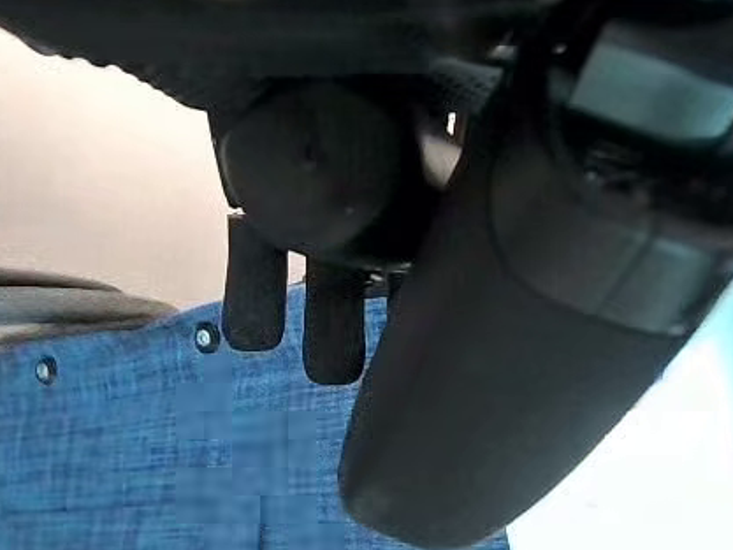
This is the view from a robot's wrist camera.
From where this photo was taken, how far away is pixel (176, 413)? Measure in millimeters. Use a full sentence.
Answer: Looking through the camera, pixel (176, 413) is about 252mm away.
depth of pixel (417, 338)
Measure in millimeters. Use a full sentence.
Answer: In camera coordinates, pixel (417, 338) has a depth of 66mm.
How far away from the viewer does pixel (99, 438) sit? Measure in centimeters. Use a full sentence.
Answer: Pixel (99, 438) appears at a camera distance of 26.8cm.
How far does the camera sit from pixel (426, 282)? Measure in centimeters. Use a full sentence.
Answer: Pixel (426, 282) appears at a camera distance of 6.5cm.
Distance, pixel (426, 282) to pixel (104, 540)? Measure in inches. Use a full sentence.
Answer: Pixel (426, 282) and pixel (104, 540) are 10.5in apart.
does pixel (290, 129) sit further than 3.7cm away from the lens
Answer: Yes
